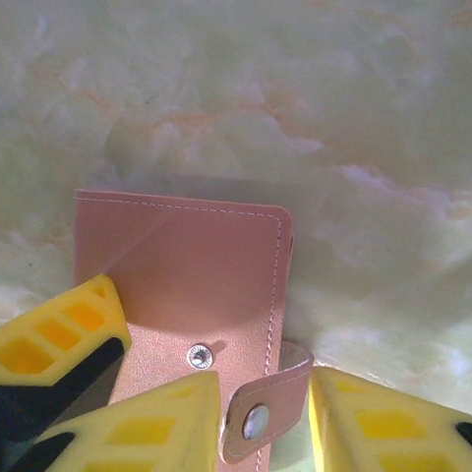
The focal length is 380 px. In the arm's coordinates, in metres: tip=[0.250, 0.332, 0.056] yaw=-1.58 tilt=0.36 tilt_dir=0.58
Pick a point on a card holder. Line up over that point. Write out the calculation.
Card holder: pixel (198, 267)
Going straight down, the gripper lands at: (282, 337)
Gap right in the image: about -0.027 m
Gap up in the image: about 0.023 m
Image right, in the arm's axes = (cos(yaw), sin(yaw)) = (cos(-1.58), sin(-1.58)) = (-0.009, -1.000)
Image up, in the arm's axes = (-sin(yaw), cos(yaw)) = (1.000, -0.009)
Move = gap right * image right + gap up * image up = -0.027 * (-0.009, -1.000) + 0.023 * (1.000, -0.009) = (0.023, 0.027) m
New position = tip + move = (0.250, 0.332) + (0.023, 0.027) = (0.273, 0.359) m
Length of the move = sqrt(0.023^2 + 0.027^2) = 0.035 m
Lined up to begin with (within 0.02 m)? 0.035 >= 0.02, so no
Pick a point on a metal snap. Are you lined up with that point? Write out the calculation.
Metal snap: pixel (257, 420)
Going straight down, the gripper lands at: (282, 337)
Gap right in the image: about -0.005 m
Gap up in the image: about -0.015 m
Image right, in the arm's axes = (cos(yaw), sin(yaw)) = (cos(-1.58), sin(-1.58)) = (-0.009, -1.000)
Image up, in the arm's axes = (-sin(yaw), cos(yaw)) = (1.000, -0.009)
Move = gap right * image right + gap up * image up = -0.005 * (-0.009, -1.000) + (-0.015) * (1.000, -0.009) = (-0.015, 0.005) m
New position = tip + move = (0.250, 0.332) + (-0.015, 0.005) = (0.235, 0.337) m
Length of the move = sqrt((-0.015)^2 + 0.005^2) = 0.016 m
Lined up (within 0.02 m)? 0.016 < 0.02, so yes
